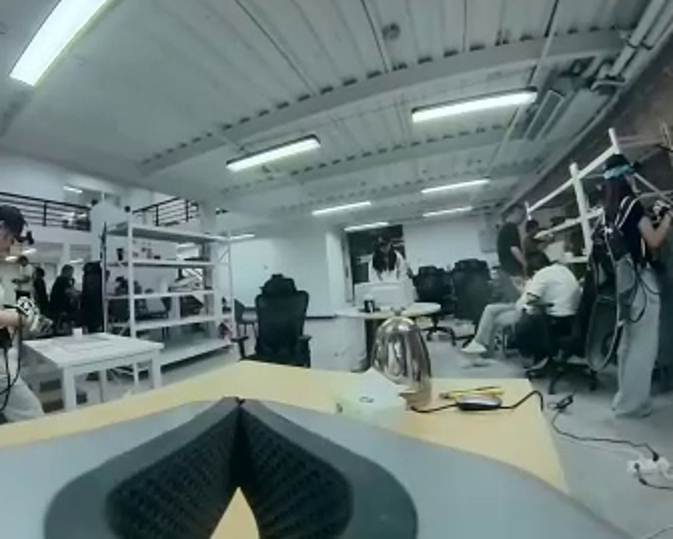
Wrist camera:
What's the z-distance of the point at (423, 1) from the camera? Tell me briefly. Estimated at 1.74 m.
Can you estimate how far the point at (423, 1) is from the point at (299, 267)? Tell me briefly. Somewhere around 4.17 m.
Is it more than 0.5 m from the camera to the point at (173, 395)? True or false? true
What's the distance from my viewpoint to the point at (203, 155)? Tell me briefly. Somewhere near 3.15 m.
Please identify which of the point at (183, 155) and the point at (299, 267) is nearest the camera. Tell me briefly. The point at (183, 155) is closest.
Pick the farther one: the point at (49, 101) or the point at (173, 349). Tell me briefly. It would be the point at (173, 349).
Could you tell me how far apart the point at (173, 349) and the point at (173, 395) really are? Tell me briefly. Roughly 3.41 m in a straight line.
